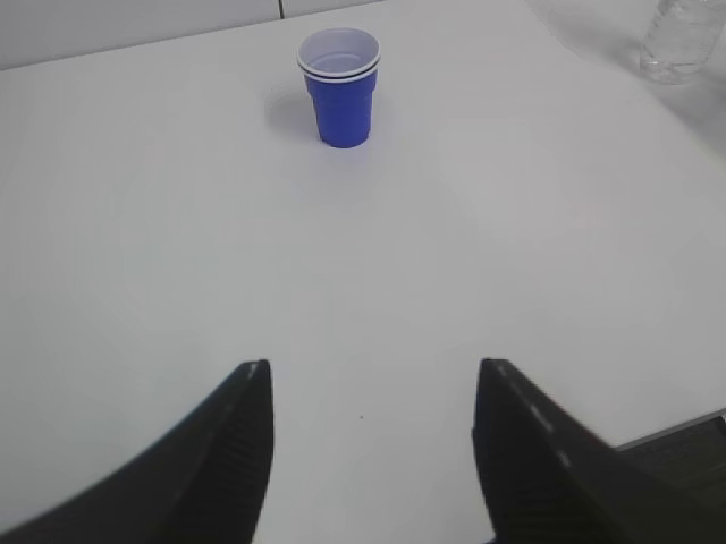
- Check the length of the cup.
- 104mm
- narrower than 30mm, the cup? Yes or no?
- no
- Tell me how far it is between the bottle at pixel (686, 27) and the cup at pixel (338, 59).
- 332mm
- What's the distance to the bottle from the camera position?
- 533mm
